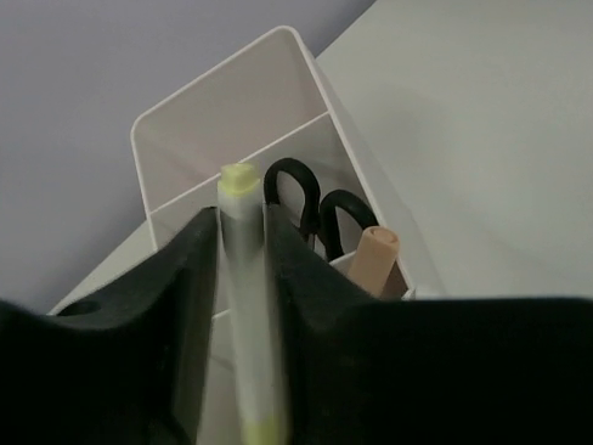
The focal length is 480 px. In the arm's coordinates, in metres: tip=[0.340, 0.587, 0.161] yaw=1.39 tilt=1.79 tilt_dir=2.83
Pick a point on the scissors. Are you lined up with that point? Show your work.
Scissors: at (318, 220)
Going straight down, the gripper lands at: (240, 218)
Error right in the picture ≈ 0.010 m
Error up in the picture ≈ 0.026 m
Picture right, in the arm's axes = (cos(yaw), sin(yaw)) = (cos(1.39), sin(1.39)) = (0.180, 0.984)
Picture up, in the arm's axes = (-sin(yaw), cos(yaw)) = (-0.984, 0.180)
Move = error right × picture right + error up × picture up = 0.010 × (0.180, 0.984) + 0.026 × (-0.984, 0.180) = (-0.024, 0.015) m
Target = tip + move = (0.340, 0.587) + (-0.024, 0.015) = (0.316, 0.602) m
Distance to move = √((-0.024)² + 0.015²) = 0.028 m
Lined up (within 0.02 m)? 0.028 ≥ 0.02, so no
